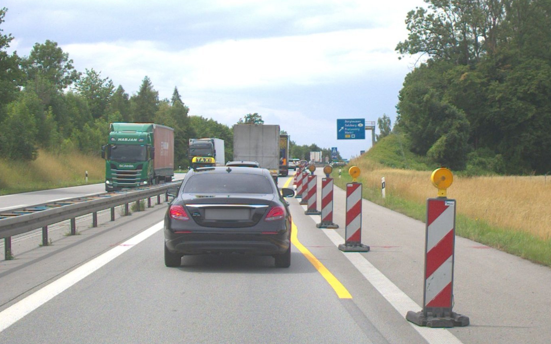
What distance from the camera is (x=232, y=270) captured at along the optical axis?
1941 cm

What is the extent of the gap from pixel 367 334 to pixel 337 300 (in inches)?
122

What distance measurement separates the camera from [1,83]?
79.5 metres

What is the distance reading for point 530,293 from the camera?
1643cm

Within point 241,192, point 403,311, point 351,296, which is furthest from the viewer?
point 241,192

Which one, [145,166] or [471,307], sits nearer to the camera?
[471,307]

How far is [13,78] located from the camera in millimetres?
78647

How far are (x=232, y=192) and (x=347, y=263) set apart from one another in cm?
352

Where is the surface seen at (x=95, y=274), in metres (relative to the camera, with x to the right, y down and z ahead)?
(-2.42, 1.37, 18.43)

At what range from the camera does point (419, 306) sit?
1487 centimetres

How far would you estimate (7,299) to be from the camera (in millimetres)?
15270

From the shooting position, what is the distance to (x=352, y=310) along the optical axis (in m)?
14.5

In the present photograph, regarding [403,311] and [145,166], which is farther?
[145,166]

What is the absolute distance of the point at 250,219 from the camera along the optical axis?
60.7 feet

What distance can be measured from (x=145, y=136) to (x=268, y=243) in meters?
60.2

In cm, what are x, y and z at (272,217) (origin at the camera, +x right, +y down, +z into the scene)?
(-4, 60, 1822)

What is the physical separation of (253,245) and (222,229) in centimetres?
46

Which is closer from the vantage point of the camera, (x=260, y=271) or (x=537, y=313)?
(x=537, y=313)

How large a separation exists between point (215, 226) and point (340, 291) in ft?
8.45

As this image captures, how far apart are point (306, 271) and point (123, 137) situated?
59357 millimetres

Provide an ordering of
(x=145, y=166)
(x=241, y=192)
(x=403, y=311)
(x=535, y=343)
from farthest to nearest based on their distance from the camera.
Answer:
1. (x=145, y=166)
2. (x=241, y=192)
3. (x=403, y=311)
4. (x=535, y=343)

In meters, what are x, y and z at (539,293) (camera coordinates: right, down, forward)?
(3.15, 1.43, 16.40)

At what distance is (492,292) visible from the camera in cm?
1643
